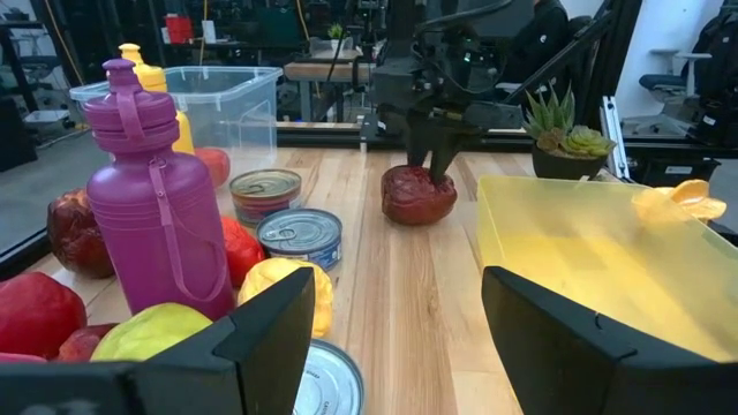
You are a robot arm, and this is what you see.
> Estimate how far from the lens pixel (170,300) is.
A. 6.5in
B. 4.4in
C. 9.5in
C
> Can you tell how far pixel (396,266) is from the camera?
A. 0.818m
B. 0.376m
B
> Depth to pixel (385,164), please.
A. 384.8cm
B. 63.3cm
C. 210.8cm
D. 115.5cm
B
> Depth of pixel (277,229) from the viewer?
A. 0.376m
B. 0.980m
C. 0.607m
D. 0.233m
A
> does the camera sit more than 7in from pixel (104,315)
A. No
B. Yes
B
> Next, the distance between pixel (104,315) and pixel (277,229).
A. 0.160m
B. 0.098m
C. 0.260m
A
